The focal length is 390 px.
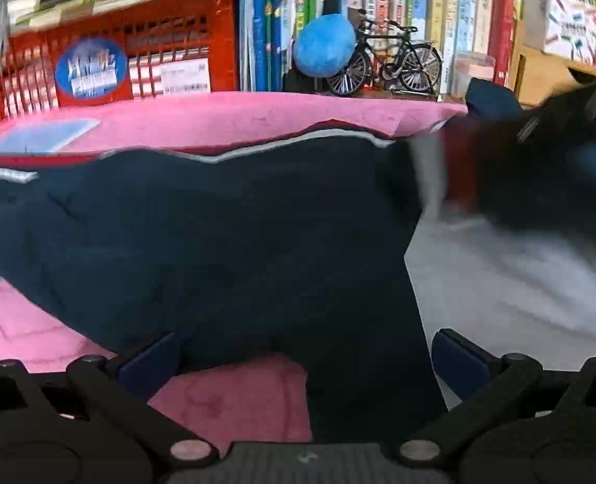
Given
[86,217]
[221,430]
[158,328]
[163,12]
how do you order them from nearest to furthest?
[221,430], [158,328], [86,217], [163,12]

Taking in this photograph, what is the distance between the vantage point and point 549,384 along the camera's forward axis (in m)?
0.077

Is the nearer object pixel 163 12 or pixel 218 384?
pixel 218 384

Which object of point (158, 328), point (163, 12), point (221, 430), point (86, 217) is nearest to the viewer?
point (221, 430)

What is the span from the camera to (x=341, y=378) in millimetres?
134

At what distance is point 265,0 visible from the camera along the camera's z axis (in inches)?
14.77

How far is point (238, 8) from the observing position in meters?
0.378

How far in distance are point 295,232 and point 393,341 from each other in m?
0.075

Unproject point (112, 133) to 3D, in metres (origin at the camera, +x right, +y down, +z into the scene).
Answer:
(-0.184, -0.107, 0.347)

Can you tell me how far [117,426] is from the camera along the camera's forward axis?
0.066 meters

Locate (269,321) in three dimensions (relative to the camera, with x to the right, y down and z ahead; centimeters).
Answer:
(-1.1, 3.1, 15.1)

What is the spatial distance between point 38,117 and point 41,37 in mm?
104

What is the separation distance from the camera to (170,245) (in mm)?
179

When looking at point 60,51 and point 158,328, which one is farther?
point 60,51

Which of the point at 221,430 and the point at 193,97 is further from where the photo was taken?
the point at 193,97

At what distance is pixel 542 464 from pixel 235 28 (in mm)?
453

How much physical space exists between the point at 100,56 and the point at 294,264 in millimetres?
386

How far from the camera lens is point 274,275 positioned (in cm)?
16.9

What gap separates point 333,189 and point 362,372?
0.400 ft

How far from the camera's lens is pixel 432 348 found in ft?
0.432

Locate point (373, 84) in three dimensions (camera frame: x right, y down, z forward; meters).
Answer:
(0.095, -0.199, 0.461)

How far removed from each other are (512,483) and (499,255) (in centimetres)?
16.1

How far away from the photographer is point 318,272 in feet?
0.557
